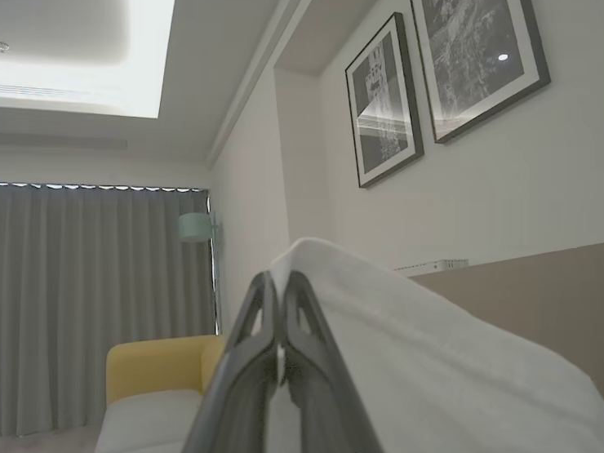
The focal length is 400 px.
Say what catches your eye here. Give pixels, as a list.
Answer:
- white sleeve (448,379)

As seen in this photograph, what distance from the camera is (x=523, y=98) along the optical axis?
1.171 metres

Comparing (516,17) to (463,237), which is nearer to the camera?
(516,17)

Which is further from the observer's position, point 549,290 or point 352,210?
point 352,210

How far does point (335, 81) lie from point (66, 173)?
2713 mm

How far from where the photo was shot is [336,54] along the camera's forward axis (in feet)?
7.246

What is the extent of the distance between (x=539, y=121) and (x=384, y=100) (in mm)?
731

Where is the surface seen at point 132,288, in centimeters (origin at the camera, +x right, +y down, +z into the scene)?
(-156.5, 57.2, 355.9)

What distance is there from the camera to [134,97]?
10.189 feet

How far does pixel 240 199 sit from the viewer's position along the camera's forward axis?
3011 mm

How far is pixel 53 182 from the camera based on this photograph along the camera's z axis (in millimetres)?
3480

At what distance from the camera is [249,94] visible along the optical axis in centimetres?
272.1

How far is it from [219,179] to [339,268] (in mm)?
3667

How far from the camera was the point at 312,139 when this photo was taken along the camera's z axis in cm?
228.3

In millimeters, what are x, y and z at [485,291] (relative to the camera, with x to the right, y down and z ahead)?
(433, 156, 962)

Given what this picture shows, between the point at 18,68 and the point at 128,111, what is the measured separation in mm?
773

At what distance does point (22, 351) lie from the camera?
10.046 ft

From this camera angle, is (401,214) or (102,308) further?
(102,308)
